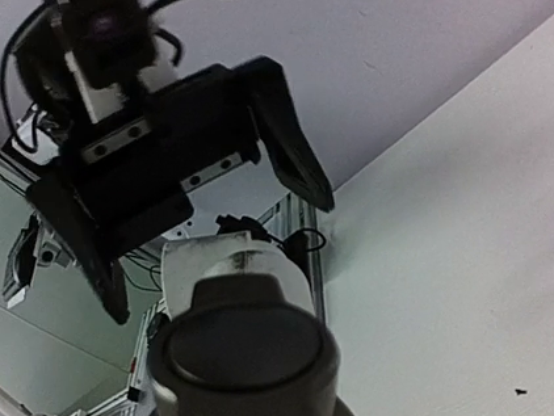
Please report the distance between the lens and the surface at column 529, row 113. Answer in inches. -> 19.2 in
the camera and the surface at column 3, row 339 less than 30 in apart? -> No
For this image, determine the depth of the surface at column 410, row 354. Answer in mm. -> 443 mm
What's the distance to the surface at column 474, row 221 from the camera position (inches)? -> 18.6 in
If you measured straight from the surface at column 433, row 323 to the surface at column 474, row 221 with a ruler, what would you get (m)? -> 0.124 m
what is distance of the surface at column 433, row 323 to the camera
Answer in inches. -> 17.4 in
